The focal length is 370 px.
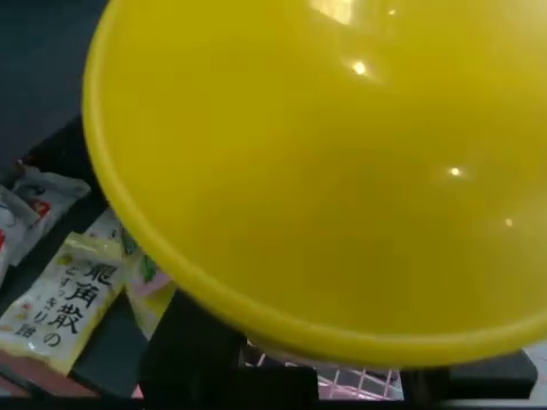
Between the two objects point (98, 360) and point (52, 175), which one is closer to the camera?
point (98, 360)

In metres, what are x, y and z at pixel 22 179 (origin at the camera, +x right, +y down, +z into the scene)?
(-0.465, -0.047, 0.701)

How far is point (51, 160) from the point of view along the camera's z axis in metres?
0.736

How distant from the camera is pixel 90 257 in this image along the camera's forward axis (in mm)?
584

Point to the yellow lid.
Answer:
(375,160)

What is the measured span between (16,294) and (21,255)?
65 mm

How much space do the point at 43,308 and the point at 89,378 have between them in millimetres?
125

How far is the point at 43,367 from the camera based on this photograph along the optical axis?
0.490m

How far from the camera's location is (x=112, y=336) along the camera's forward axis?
51.4 centimetres

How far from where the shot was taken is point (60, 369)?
48.2 centimetres

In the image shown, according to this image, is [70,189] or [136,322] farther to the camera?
[70,189]

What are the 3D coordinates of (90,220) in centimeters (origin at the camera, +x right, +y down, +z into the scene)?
(-32.0, 2.7, 66.2)

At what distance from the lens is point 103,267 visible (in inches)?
22.44

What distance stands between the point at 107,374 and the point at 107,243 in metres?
0.205

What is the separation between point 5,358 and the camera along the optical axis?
50.4 cm

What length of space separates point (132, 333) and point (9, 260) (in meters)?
0.241

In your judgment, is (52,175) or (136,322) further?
(52,175)

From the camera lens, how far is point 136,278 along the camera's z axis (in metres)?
0.378
